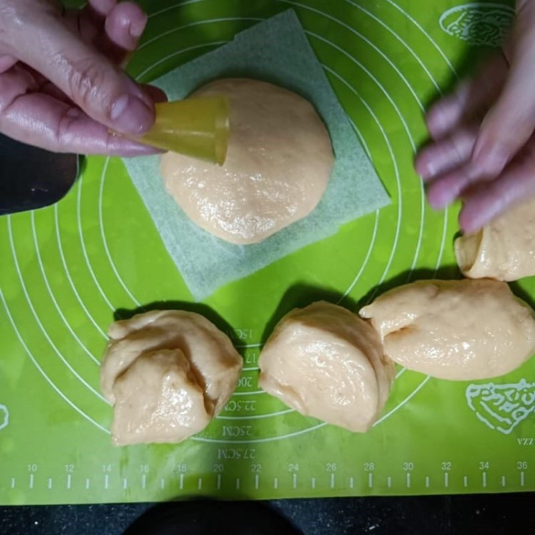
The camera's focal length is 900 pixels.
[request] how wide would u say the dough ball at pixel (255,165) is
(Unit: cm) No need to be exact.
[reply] 9 cm
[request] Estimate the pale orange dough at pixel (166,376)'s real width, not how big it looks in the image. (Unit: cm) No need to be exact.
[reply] 7 cm
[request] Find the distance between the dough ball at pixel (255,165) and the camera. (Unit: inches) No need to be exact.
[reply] 18 in
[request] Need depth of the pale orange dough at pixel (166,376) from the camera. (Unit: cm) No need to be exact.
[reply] 45 cm
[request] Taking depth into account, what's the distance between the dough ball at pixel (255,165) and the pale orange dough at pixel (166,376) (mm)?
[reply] 117 mm
